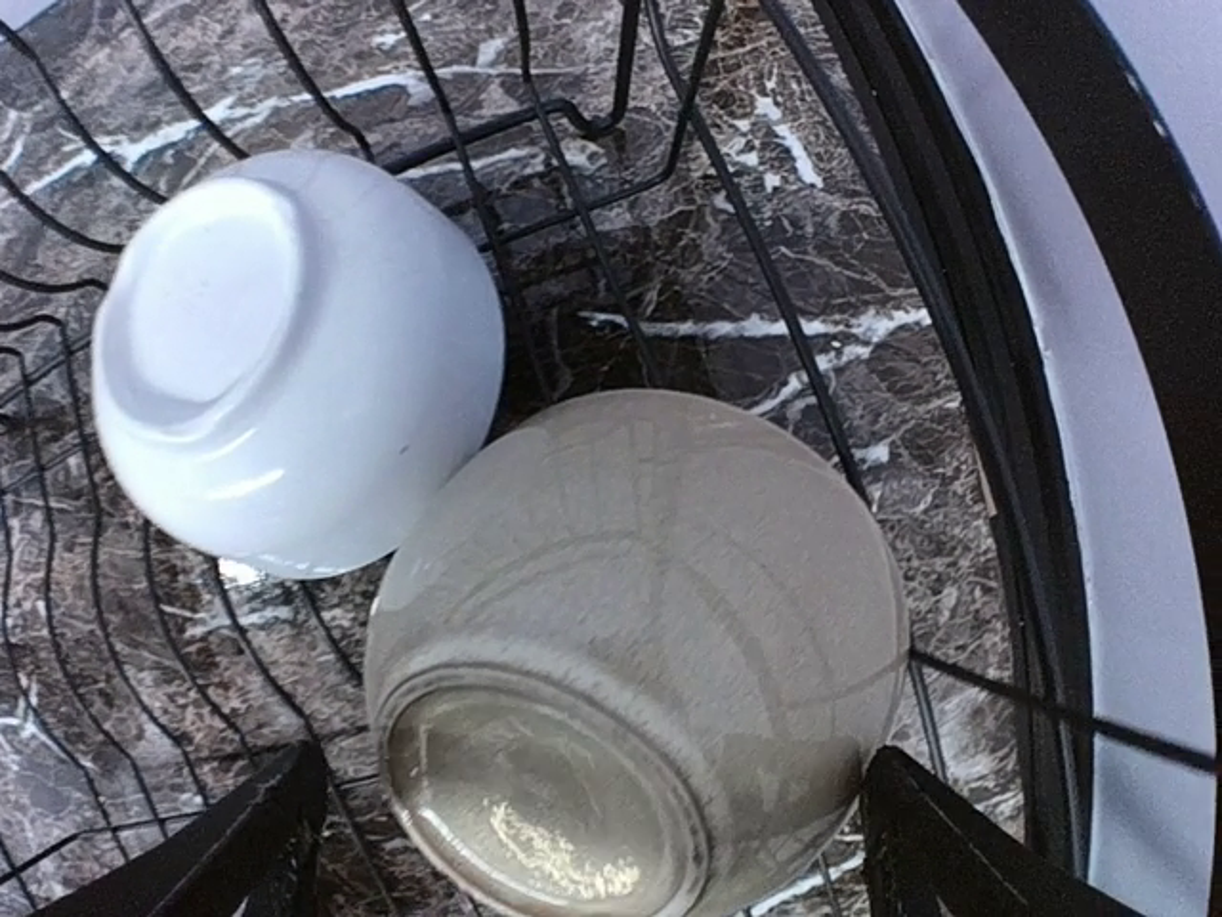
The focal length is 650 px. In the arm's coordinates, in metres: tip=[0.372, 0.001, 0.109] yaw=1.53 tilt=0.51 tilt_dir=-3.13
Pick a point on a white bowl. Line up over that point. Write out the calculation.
White bowl: pixel (298, 333)
Going straight down, the gripper lands at: (595, 791)
Offset right in the image ≈ -0.056 m
Offset up in the image ≈ 0.078 m
Image right, in the arm's axes = (cos(yaw), sin(yaw)) = (cos(1.53), sin(1.53)) = (0.041, 0.999)
Image up, in the arm's axes = (-sin(yaw), cos(yaw)) = (-0.999, 0.041)
Move = offset right × image right + offset up × image up = -0.056 × (0.041, 0.999) + 0.078 × (-0.999, 0.041) = (-0.080, -0.053) m
New position = tip + move = (0.372, 0.001) + (-0.080, -0.053) = (0.292, -0.052) m
Distance to move = √((-0.080)² + (-0.053)²) = 0.096 m
Lined up already (within 0.02 m)? 0.096 ≥ 0.02, so no
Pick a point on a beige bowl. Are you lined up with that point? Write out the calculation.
Beige bowl: pixel (638, 625)
Going straight down, the gripper lands at: (595, 791)
Offset right in the image ≈ 0.007 m
Offset up in the image ≈ 0.028 m
Image right, in the arm's axes = (cos(yaw), sin(yaw)) = (cos(1.53), sin(1.53)) = (0.041, 0.999)
Image up, in the arm's axes = (-sin(yaw), cos(yaw)) = (-0.999, 0.041)
Move = offset right × image right + offset up × image up = 0.007 × (0.041, 0.999) + 0.028 × (-0.999, 0.041) = (-0.028, 0.008) m
New position = tip + move = (0.372, 0.001) + (-0.028, 0.008) = (0.344, 0.009) m
Distance to move = √((-0.028)² + 0.008²) = 0.029 m
Lined up (within 0.02 m)? 0.029 ≥ 0.02, so no
